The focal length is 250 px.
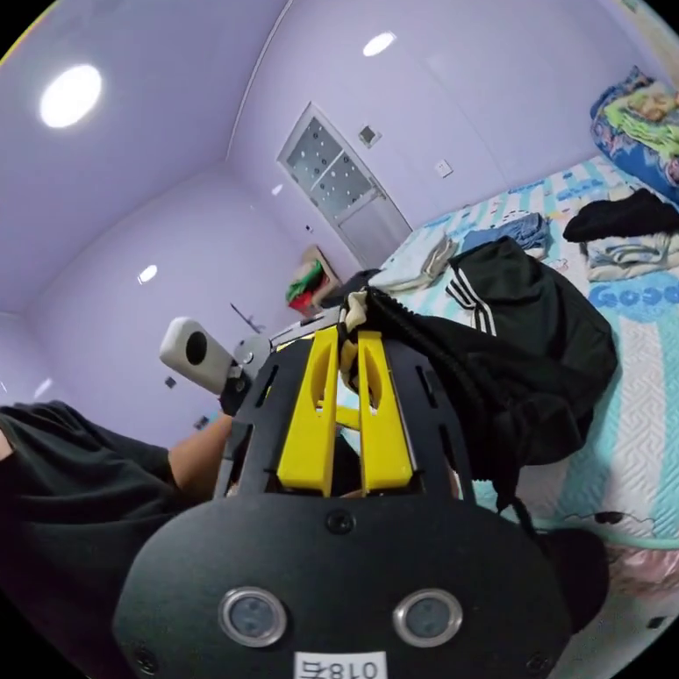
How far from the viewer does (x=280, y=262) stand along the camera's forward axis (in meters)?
3.335

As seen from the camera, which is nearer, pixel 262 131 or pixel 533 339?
pixel 533 339

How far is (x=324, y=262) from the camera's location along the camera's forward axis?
122.64 inches

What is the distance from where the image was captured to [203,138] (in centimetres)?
212.5

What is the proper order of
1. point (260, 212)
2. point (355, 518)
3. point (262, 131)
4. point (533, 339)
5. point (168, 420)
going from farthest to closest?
point (260, 212) → point (168, 420) → point (262, 131) → point (533, 339) → point (355, 518)

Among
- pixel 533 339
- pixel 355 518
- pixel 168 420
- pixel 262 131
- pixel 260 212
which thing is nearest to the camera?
pixel 355 518

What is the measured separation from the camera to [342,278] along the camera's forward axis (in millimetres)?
3231

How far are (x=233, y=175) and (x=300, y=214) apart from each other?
1.354 metres

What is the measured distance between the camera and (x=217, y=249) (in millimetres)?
2944

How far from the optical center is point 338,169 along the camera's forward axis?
6.731 ft

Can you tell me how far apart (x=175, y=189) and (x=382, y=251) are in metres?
2.996

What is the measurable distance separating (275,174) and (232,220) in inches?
36.35

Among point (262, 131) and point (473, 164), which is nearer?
point (473, 164)

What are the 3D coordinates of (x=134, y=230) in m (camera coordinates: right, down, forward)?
(-2.696, -1.401, 2.407)

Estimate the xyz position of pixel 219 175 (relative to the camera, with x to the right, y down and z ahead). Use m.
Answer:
(-1.768, -2.364, 2.913)

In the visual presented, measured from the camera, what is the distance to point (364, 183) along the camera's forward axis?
2009 millimetres

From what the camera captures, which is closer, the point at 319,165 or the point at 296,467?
the point at 296,467

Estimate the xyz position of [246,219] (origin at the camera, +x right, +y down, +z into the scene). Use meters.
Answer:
(-1.326, -1.672, 3.116)

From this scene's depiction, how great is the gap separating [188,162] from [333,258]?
2367 millimetres

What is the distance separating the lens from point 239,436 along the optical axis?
0.070 m

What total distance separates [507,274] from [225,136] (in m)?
3.581

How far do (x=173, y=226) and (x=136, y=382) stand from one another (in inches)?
79.83

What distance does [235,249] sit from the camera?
3.055 m
